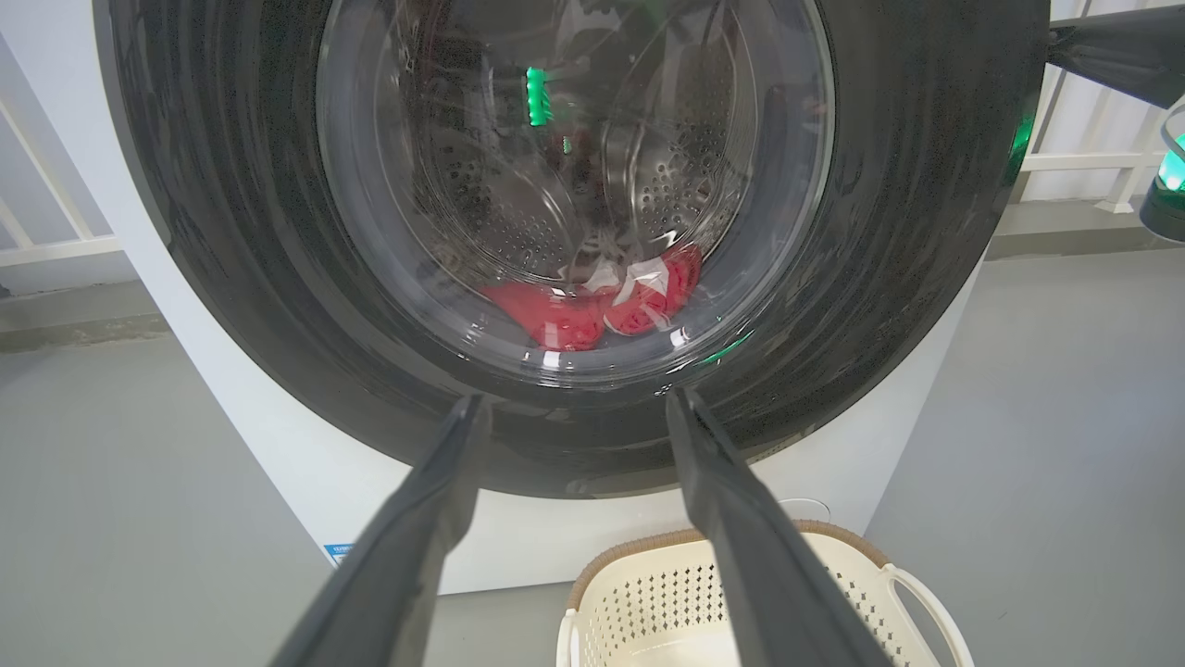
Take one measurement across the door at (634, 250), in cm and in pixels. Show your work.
True span ≈ 44.7 cm
Endpoints: (167, 250), (983, 250)
Apparent span = 983 - 167 = 816 px
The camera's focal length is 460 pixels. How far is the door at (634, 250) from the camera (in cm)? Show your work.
Distance = focal length · true span / apparent span = 460 · 44.7 / 816 = 25.2 cm
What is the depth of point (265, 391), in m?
0.32
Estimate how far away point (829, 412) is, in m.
0.32
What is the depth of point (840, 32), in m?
0.21
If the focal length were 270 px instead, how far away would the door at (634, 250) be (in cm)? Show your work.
Distance = focal length · true span / apparent span = 270 · 44.7 / 816 = 14.8 cm
